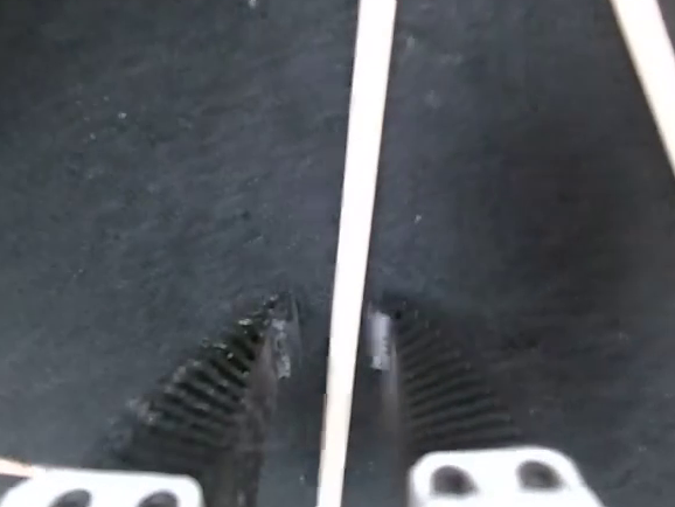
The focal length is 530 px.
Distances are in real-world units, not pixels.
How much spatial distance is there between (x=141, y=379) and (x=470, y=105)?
9.4 cm

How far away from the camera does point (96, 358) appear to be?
0.400ft

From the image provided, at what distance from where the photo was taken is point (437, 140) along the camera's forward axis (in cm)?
10.2

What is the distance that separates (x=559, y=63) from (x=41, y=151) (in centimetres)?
9.9

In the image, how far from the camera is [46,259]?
0.111 meters

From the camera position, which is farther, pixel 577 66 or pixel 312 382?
pixel 312 382

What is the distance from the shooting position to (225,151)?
10.2 cm

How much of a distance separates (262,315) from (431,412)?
0.042 metres

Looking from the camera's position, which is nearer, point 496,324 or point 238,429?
point 238,429

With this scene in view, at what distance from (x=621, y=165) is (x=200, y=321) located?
0.095 metres

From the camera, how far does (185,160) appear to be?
0.103 m

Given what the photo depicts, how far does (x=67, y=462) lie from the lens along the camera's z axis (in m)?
0.135

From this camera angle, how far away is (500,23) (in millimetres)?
93

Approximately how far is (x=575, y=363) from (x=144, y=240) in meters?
0.104

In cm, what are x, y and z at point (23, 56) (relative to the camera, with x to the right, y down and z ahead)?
(-5.6, -3.5, 9.4)

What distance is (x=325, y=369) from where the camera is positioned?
4.96 inches

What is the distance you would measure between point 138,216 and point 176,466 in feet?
0.164

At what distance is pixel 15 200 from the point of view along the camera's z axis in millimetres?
105

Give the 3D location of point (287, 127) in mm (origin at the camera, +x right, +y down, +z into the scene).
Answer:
(-9, -24, 100)

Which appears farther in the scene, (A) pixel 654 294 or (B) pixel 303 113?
(A) pixel 654 294

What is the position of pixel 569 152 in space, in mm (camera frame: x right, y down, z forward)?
(46, -20, 105)
